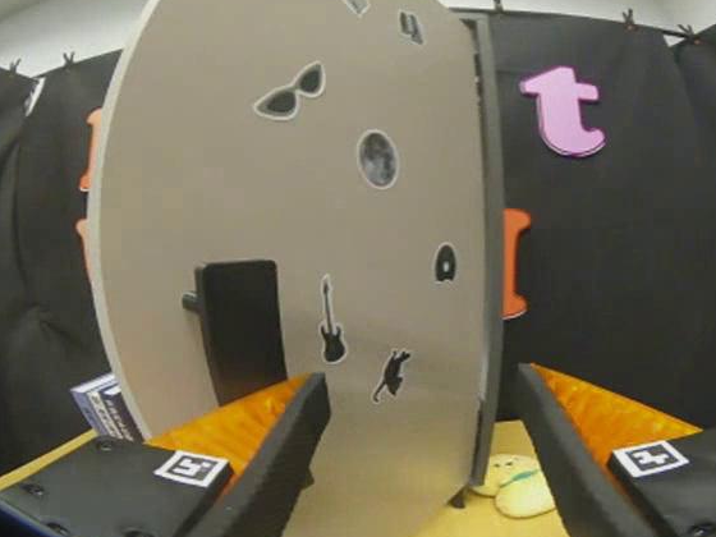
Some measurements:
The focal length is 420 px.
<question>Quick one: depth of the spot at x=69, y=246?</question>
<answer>100.8 centimetres</answer>
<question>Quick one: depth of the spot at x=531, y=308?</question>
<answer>86.9 centimetres</answer>
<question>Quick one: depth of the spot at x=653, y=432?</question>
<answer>8.7 centimetres</answer>
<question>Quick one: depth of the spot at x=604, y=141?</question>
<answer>80.5 centimetres</answer>
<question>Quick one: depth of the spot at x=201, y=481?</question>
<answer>7.9 centimetres</answer>
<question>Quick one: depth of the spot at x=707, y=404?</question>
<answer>72.9 centimetres</answer>
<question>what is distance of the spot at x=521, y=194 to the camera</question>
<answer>85.4 centimetres</answer>
